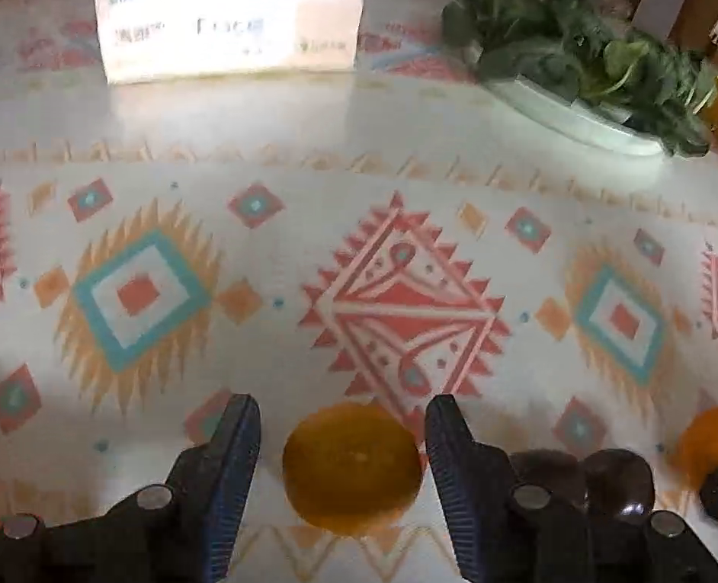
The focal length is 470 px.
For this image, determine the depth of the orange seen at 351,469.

I'd estimate 9.6 cm.

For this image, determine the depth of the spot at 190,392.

I'd estimate 12.9 cm.

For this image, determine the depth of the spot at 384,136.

I'd estimate 21.2 cm.

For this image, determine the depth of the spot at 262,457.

I'd estimate 12.1 cm.

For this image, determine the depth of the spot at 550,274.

I'd estimate 17.6 cm.

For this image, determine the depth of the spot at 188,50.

I'd estimate 20.5 cm.

